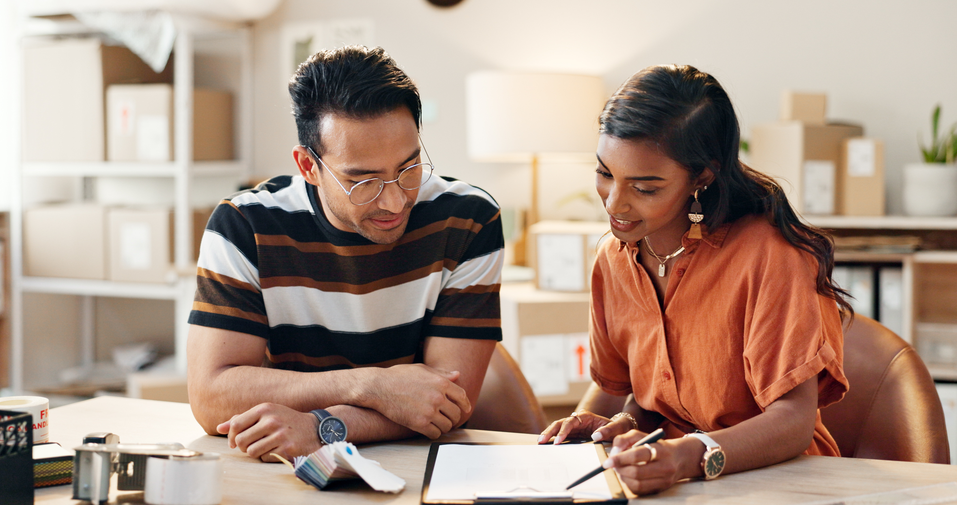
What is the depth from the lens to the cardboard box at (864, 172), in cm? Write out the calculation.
Edges: (861, 137), (861, 215)
Actual size across the line of sight ≈ 26.7 cm
Size in pixels = 215 - 137 = 78 px
Focal length ≈ 760 px
Distance from the camera = focal length * actual size / size in pixels = 760 * 26.7 / 78 = 260.2 cm
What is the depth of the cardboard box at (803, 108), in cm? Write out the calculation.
Edges: (780, 108), (826, 108)
Actual size across the line of sight ≈ 15.6 cm
Size in pixels = 826 - 780 = 46 px
Distance from the camera = focal length * actual size / size in pixels = 760 * 15.6 / 46 = 257.7 cm
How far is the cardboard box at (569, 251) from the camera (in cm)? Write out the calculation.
Edges: (529, 228), (609, 228)
Actual size across the line of sight ≈ 28.6 cm
Size in pixels = 609 - 529 = 80 px
Distance from the camera = focal length * actual size / size in pixels = 760 * 28.6 / 80 = 271.7 cm
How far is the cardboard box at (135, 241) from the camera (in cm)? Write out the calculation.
Edges: (139, 208), (139, 282)
Actual size across the line of sight ≈ 30.1 cm
Size in pixels = 282 - 208 = 74 px
Distance from the camera = focal length * actual size / size in pixels = 760 * 30.1 / 74 = 309.1 cm
